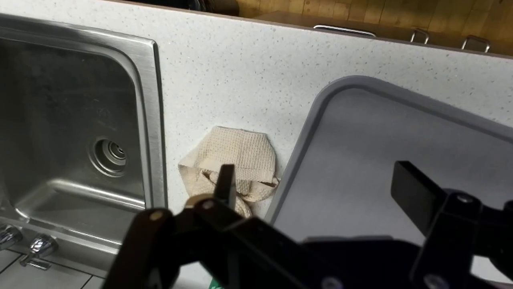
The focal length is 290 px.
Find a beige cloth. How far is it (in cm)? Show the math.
Position in the image: (237, 147)
Edge pixels: (191, 151), (277, 184)
Size in the image = sqrt((277 - 191)^2 + (184 - 151)^2) = 92 px
True size: about 14.8 cm
Distance from the camera = focal length * true size / size in the image = 290 * 14.8 / 92 = 46.7 cm
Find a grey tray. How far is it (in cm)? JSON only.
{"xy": [376, 125], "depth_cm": 40.2}
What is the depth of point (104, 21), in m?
0.430
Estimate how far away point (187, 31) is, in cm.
40.7
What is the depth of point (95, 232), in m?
0.682
